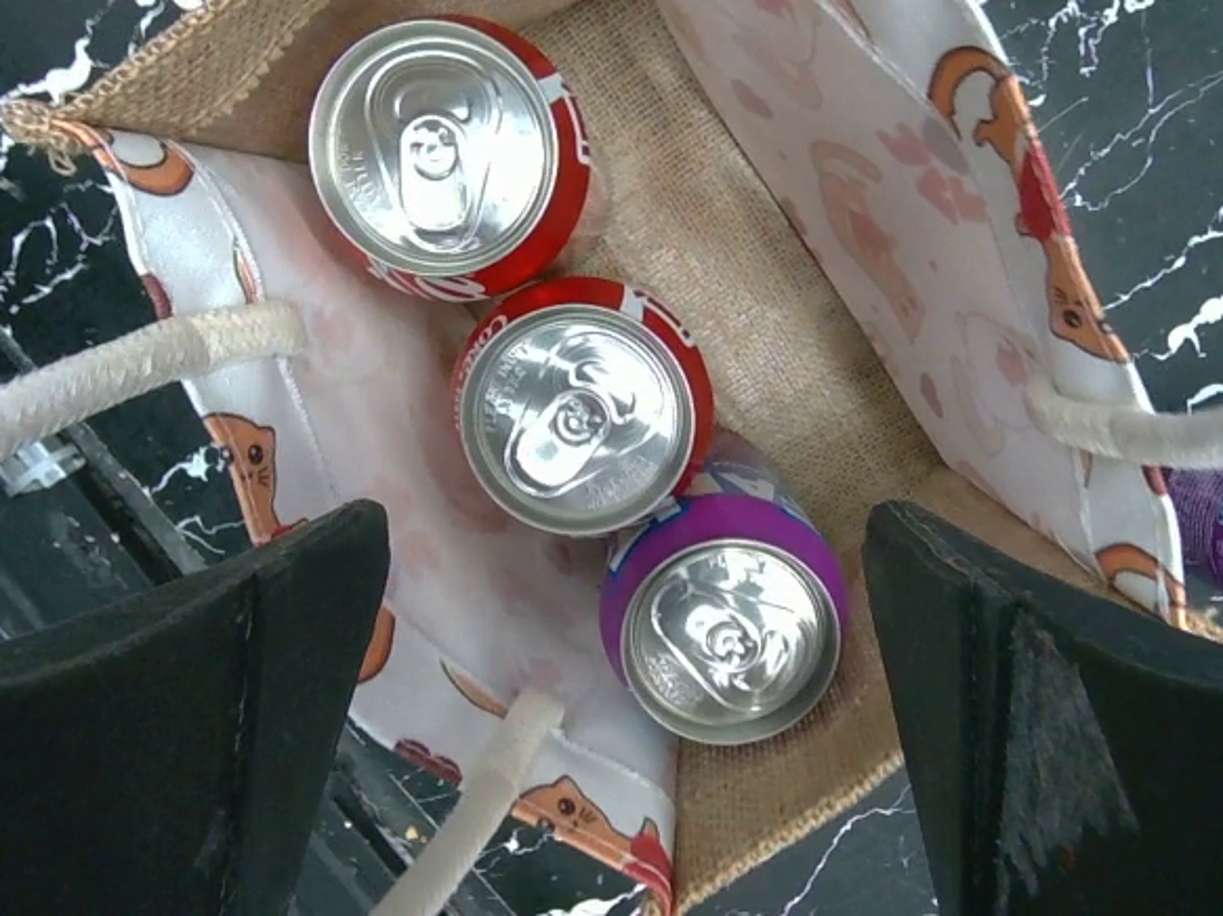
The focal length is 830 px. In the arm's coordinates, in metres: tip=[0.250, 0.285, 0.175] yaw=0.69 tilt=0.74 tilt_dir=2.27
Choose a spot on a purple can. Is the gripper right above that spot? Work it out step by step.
Purple can: at (723, 625)
Where the gripper would land: (634, 465)
Gap right in the image ≈ 0.021 m
Gap up in the image ≈ -0.038 m
Image right, in the arm's axes = (cos(yaw), sin(yaw)) = (cos(0.69), sin(0.69)) = (0.771, 0.637)
Image up, in the arm's axes = (-sin(yaw), cos(yaw)) = (-0.637, 0.771)
Move = gap right × image right + gap up × image up = 0.021 × (0.771, 0.637) + (-0.038) × (-0.637, 0.771) = (0.040, -0.016) m
New position = tip + move = (0.250, 0.285) + (0.040, -0.016) = (0.290, 0.269) m
Distance to move = √(0.040² + (-0.016)²) = 0.043 m
Lined up (within 0.02 m)? 0.043 ≥ 0.02, so no
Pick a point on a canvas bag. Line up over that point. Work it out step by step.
Canvas bag: at (839, 183)
Where the gripper would land: (634, 465)
Gap right in the image ≈ 0.056 m
Gap up in the image ≈ 0.071 m
Image right, in the arm's axes = (cos(yaw), sin(yaw)) = (cos(0.69), sin(0.69)) = (0.771, 0.637)
Image up, in the arm's axes = (-sin(yaw), cos(yaw)) = (-0.637, 0.771)
Move = gap right × image right + gap up × image up = 0.056 × (0.771, 0.637) + 0.071 × (-0.637, 0.771) = (-0.002, 0.090) m
New position = tip + move = (0.250, 0.285) + (-0.002, 0.090) = (0.248, 0.375) m
Distance to move = √((-0.002)² + 0.090²) = 0.090 m
Already lined up (within 0.02 m)? 0.090 ≥ 0.02, so no
